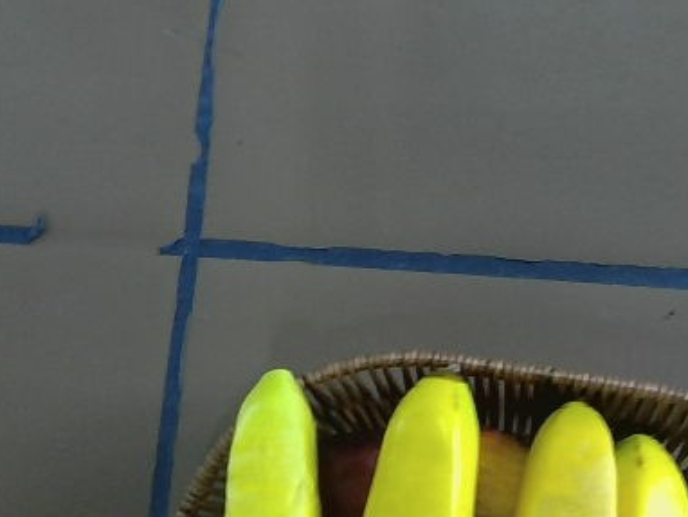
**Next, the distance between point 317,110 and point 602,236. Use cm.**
15.7 centimetres.

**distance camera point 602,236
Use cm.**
39.0 centimetres.

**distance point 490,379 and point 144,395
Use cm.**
18.5 centimetres.

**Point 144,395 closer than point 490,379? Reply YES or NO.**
NO.

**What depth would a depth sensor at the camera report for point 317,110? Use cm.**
43.1 centimetres.

